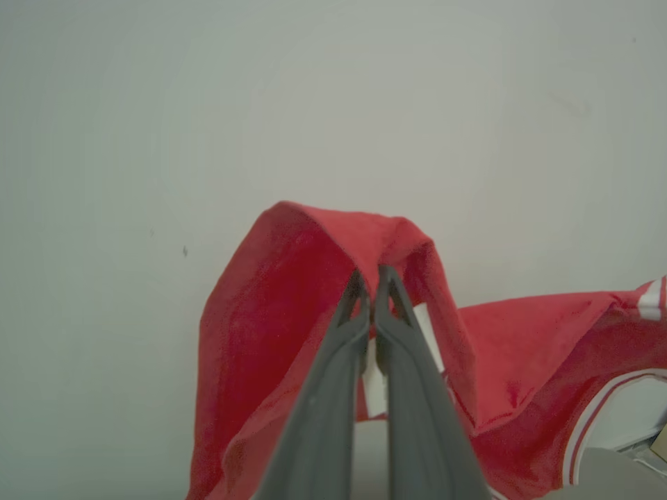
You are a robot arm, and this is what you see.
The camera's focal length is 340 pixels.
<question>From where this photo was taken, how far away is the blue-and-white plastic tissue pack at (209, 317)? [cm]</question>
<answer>The camera can't see the blue-and-white plastic tissue pack from here.</answer>
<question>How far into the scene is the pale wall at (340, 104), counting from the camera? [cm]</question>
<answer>29.7 centimeters, roughly.</answer>
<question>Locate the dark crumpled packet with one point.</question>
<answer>I don't see a dark crumpled packet.</answer>
